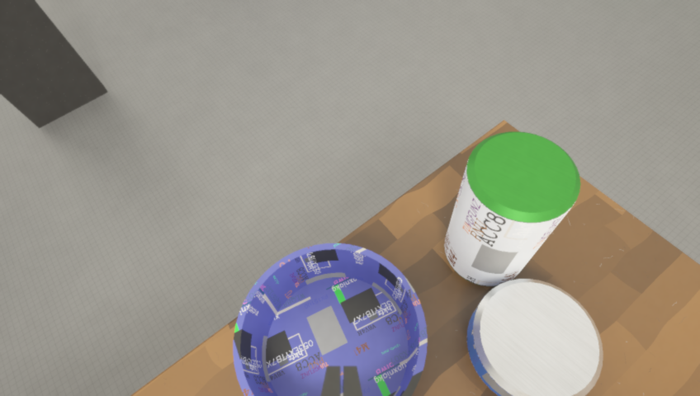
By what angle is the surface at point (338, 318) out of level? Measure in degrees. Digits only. 0
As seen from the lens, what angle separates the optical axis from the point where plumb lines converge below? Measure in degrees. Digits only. 31
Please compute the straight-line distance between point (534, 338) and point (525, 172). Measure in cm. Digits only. 12
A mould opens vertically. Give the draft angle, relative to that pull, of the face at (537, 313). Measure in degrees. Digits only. 90
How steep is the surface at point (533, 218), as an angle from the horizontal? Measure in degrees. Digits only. 48
